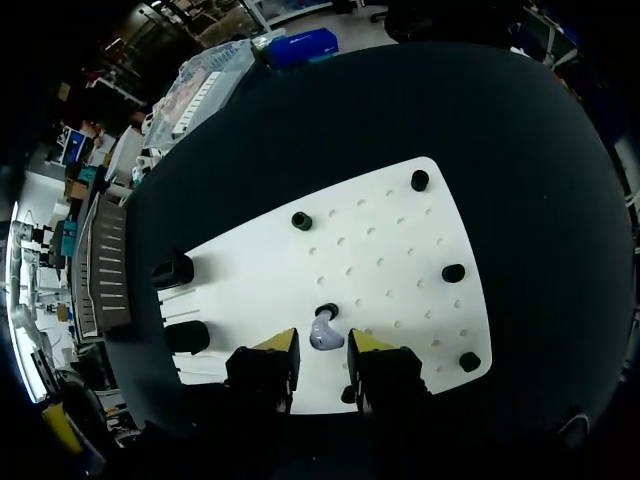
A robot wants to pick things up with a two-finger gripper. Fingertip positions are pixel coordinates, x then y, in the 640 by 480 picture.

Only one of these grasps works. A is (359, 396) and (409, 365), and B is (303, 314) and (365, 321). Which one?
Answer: B

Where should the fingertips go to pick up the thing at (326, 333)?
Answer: [[306, 285], [350, 359]]

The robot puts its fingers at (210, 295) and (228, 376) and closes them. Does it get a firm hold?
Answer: No

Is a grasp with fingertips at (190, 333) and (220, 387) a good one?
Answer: No

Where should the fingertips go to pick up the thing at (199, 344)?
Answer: [[188, 308], [200, 360]]

